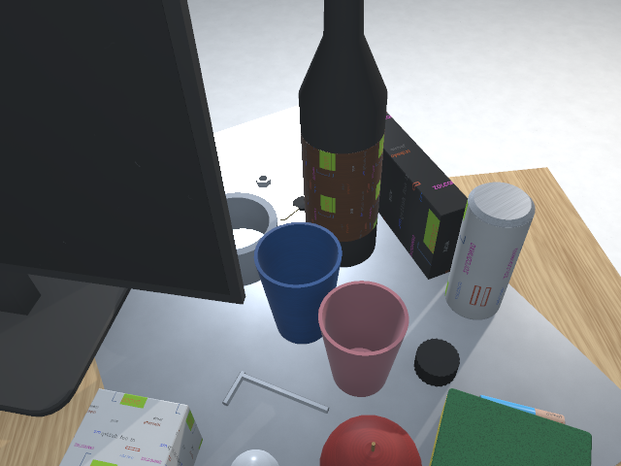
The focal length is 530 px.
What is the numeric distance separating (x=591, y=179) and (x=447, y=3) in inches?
53.29

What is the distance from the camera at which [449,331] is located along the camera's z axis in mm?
503

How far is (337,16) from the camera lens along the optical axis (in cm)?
39.3

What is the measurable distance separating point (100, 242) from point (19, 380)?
0.584 feet

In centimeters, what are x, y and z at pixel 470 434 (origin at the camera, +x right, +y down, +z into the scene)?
(11.8, 14.9, 39.4)

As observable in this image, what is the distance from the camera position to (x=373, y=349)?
1.590 feet

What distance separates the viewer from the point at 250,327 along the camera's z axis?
51.4 centimetres

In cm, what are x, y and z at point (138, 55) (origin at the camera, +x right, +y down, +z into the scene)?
(-8.8, -9.0, 27.2)

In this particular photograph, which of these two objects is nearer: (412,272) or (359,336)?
(359,336)

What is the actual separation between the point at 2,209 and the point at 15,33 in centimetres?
15.7

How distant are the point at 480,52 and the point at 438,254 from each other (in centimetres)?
201.0

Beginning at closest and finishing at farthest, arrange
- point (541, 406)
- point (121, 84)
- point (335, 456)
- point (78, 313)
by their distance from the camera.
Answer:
point (121, 84)
point (335, 456)
point (541, 406)
point (78, 313)

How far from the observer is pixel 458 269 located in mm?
479

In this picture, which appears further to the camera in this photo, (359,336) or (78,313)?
(78,313)

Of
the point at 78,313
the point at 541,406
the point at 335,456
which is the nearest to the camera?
the point at 335,456

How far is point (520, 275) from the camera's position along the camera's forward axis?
54.9 centimetres

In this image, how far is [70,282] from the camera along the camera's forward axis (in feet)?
1.798

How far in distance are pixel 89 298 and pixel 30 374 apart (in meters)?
0.088

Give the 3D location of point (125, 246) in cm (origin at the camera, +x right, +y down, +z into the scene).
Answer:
(-13.6, 1.0, 39.1)

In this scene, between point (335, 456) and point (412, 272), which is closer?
point (335, 456)

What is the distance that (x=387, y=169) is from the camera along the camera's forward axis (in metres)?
0.558

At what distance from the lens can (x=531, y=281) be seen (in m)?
0.544

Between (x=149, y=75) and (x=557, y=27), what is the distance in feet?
8.475
